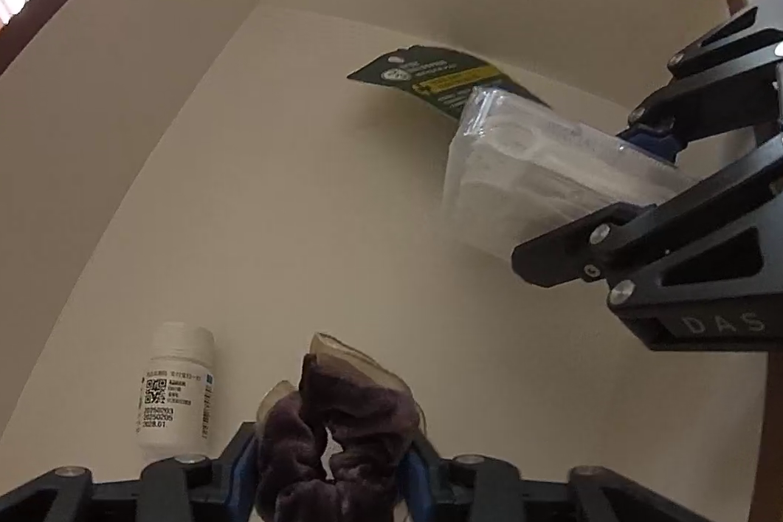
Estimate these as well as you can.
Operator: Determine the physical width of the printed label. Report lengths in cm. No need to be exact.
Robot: ~3 cm
